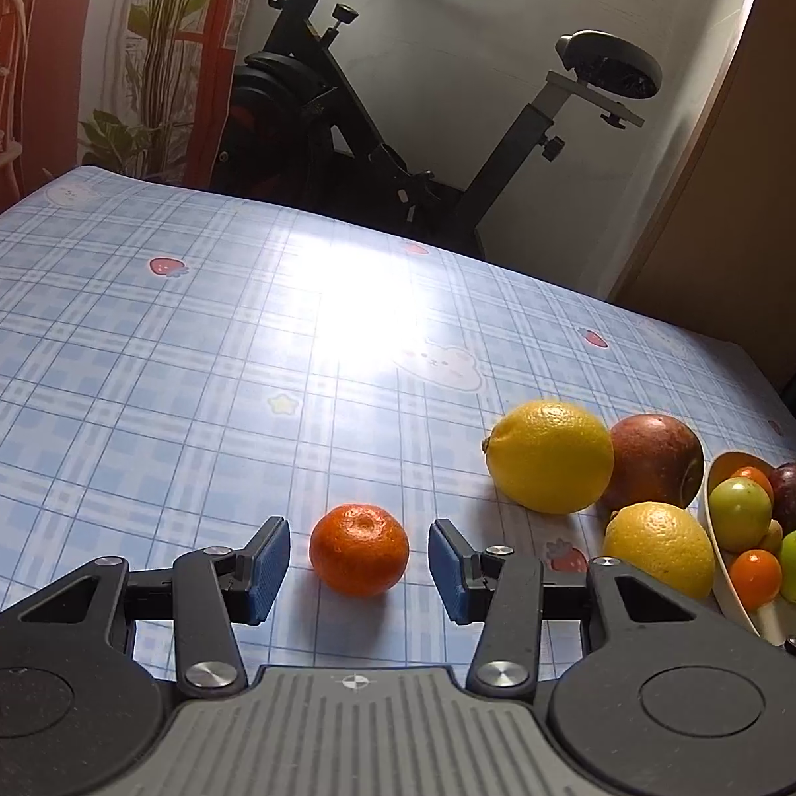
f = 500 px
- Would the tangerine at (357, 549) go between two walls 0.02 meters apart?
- no
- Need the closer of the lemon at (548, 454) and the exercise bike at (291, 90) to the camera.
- The closer one is the lemon.
